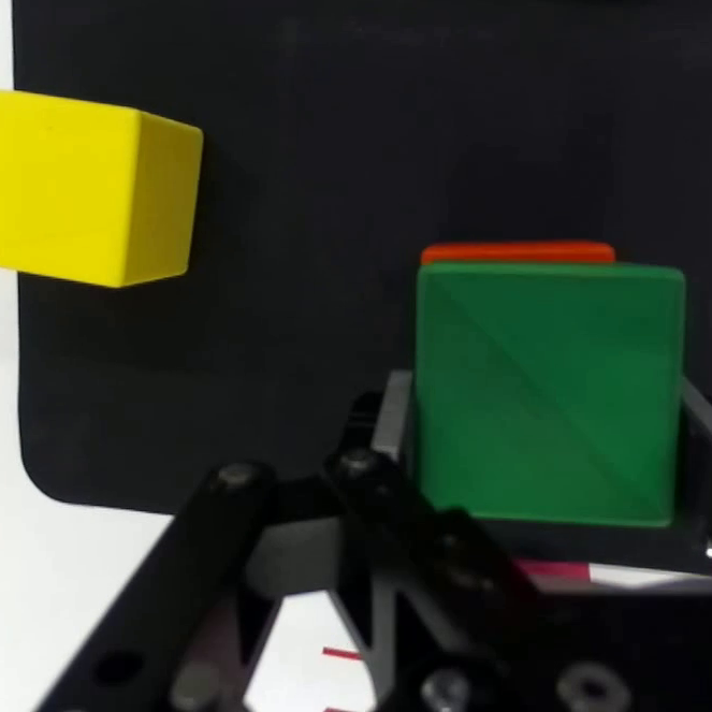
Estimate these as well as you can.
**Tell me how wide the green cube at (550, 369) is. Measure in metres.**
0.051

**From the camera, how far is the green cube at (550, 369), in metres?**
0.152

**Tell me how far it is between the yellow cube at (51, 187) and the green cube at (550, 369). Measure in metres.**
0.149

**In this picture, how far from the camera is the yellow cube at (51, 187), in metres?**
0.217

